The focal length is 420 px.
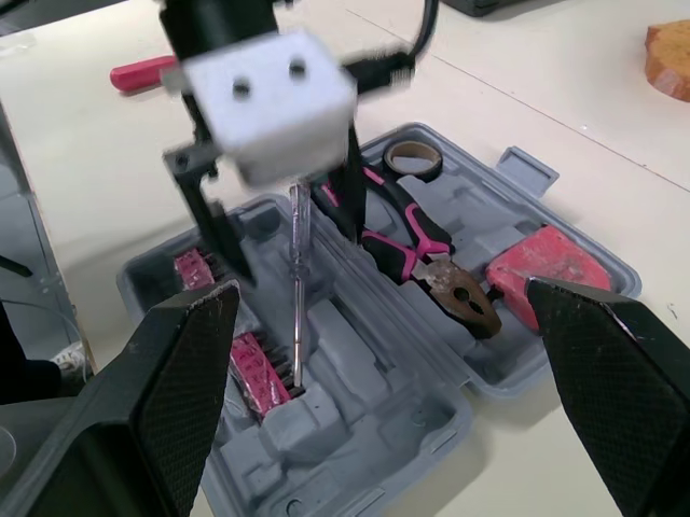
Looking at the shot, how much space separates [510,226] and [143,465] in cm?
25.0

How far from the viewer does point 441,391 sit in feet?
0.676

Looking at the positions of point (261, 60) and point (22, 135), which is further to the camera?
point (22, 135)

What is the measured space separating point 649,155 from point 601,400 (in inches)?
12.59

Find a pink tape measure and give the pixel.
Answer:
[544, 270]

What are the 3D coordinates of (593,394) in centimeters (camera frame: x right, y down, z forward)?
(4.6, 2.3, 7.7)

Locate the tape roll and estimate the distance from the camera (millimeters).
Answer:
[413, 161], 319 millimeters

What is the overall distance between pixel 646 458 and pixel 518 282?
0.177m

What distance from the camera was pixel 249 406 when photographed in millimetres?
213

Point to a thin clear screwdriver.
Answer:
(299, 270)

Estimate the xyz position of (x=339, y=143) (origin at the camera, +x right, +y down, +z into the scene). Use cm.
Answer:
(-0.1, -4.1, 14.2)

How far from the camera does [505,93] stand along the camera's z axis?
0.381 metres

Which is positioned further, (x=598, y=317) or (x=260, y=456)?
(x=260, y=456)

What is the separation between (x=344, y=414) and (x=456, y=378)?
0.058 metres

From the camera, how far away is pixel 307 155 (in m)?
0.140

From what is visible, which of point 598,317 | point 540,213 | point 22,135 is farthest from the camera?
point 22,135

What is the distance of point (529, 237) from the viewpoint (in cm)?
25.2

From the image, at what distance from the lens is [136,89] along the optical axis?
1.433 ft

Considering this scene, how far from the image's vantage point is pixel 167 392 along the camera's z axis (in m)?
0.064

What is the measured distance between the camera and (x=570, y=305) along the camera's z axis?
3.33 inches
